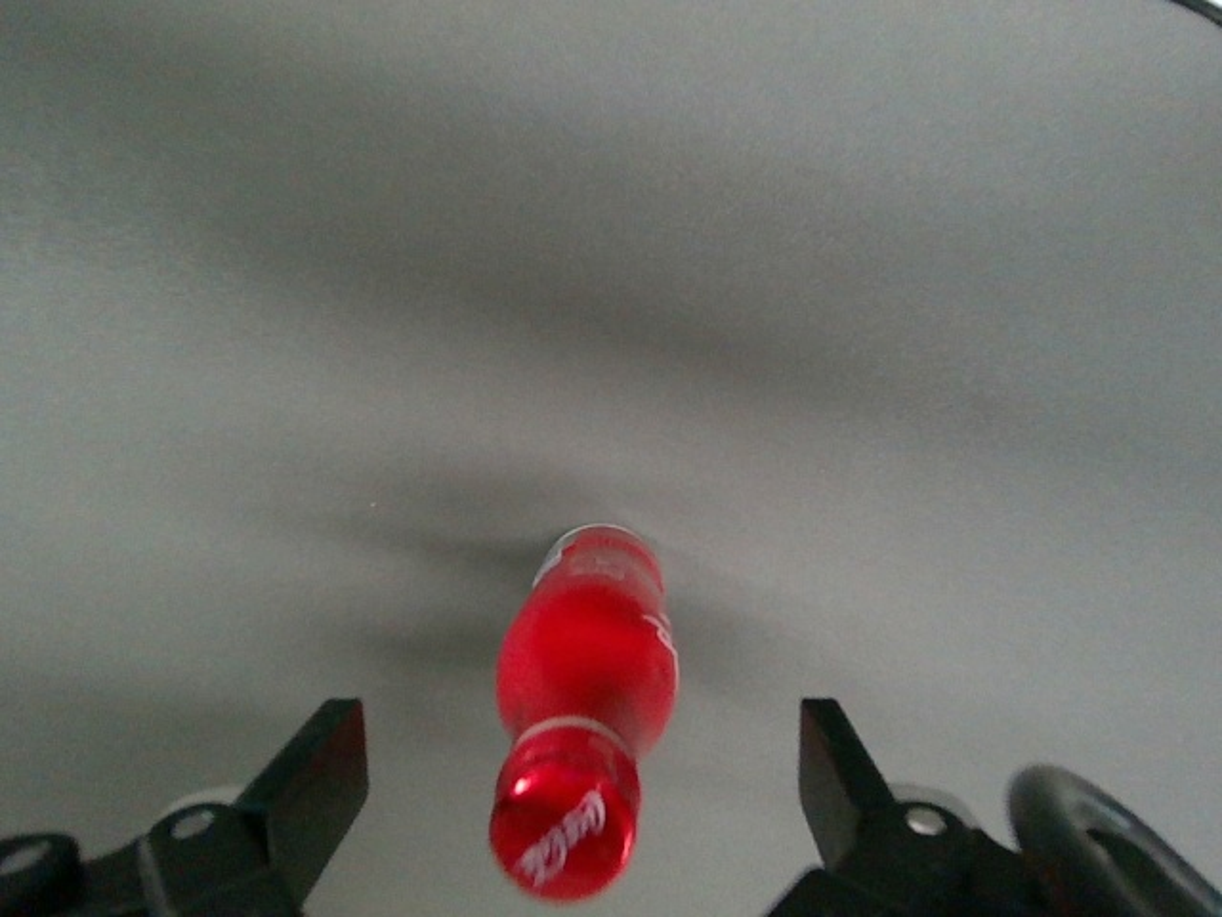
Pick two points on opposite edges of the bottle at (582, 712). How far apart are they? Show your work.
Physical size ≈ 4.3 cm
Endpoints: (499, 709), (669, 717)
Size in the image = √((669 - 499)² + (717 - 709)²) = 170 px
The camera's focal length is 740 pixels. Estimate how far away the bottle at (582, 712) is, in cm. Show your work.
Depth = focal length · physical size / size in the image = 740 · 4.3 / 170 = 18.7 cm
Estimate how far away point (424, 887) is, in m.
0.320
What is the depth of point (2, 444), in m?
0.304
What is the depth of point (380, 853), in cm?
31.9
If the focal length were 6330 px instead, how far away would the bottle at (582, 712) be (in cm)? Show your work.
Depth = focal length · physical size / size in the image = 6330 · 4.3 / 170 = 160.1 cm
